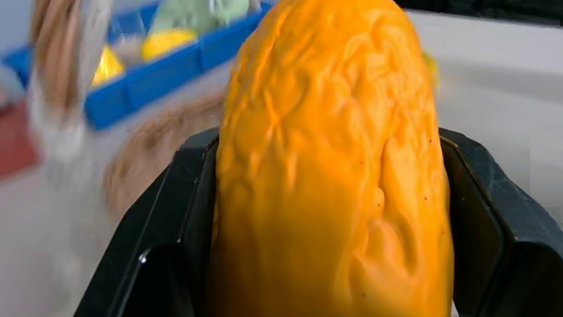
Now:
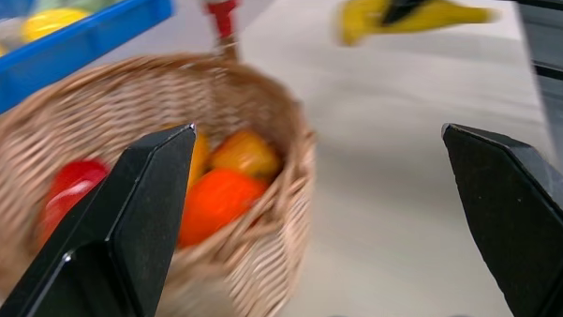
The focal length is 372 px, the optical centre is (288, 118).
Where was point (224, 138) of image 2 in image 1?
hidden
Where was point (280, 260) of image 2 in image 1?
hidden
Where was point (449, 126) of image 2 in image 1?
on the gripper
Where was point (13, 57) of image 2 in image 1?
[132, 73]
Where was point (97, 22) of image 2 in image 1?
[203, 44]
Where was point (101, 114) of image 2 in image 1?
hidden
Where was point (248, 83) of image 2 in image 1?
hidden
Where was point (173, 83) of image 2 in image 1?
hidden
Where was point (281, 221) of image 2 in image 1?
hidden
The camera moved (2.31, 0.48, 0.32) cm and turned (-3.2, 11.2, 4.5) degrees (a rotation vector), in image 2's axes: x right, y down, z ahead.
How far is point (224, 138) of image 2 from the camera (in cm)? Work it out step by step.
Match in image 1: hidden, so can't triangulate
Estimated depth ≈ 31.0 cm
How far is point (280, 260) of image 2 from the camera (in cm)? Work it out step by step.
Match in image 1: hidden, so can't triangulate
Estimated depth ≈ 20.3 cm
